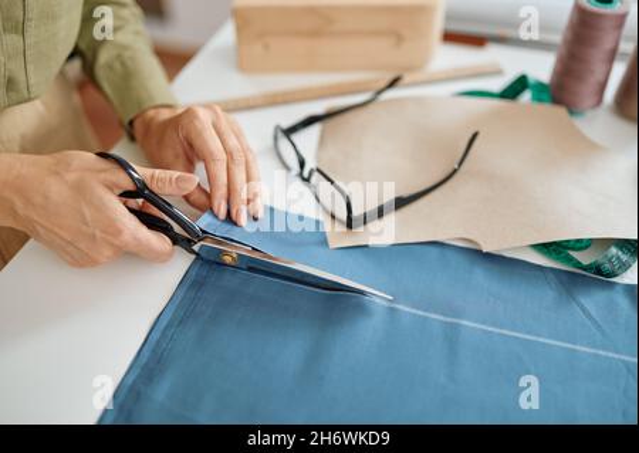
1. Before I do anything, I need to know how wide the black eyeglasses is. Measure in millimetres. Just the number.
126
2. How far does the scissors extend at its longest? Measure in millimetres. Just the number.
223
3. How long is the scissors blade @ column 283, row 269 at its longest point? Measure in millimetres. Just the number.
136
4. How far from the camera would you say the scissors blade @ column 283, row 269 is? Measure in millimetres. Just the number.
535
